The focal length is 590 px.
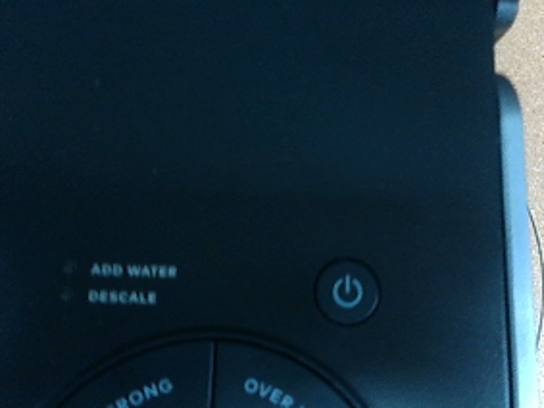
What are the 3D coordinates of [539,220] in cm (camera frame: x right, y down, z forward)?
(19.8, 1.2, 43.4)

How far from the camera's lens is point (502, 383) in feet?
0.35

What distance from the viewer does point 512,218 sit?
113mm

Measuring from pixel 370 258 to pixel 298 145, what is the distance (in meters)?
0.03

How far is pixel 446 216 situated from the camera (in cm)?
11.2

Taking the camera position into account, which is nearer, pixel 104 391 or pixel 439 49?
pixel 104 391

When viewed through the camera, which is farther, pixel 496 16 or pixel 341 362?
pixel 496 16

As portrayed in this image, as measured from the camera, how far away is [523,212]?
0.375 ft

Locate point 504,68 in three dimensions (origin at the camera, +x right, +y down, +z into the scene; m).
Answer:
(0.179, -0.104, 0.454)

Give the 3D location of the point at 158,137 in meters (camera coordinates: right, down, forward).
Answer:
(-0.021, -0.012, 0.111)

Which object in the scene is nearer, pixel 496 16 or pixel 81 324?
pixel 81 324

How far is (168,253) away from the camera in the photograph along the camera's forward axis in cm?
10.7

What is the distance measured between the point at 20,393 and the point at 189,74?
6.4 cm

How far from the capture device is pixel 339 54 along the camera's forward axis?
0.12 meters

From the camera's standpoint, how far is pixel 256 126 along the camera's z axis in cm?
11.3

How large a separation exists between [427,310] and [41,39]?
0.290ft

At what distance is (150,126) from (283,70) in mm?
28

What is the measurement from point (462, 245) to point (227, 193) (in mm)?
45

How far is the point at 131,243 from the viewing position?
0.11 meters

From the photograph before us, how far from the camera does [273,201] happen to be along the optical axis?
4.34 inches

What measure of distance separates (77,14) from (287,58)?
41mm
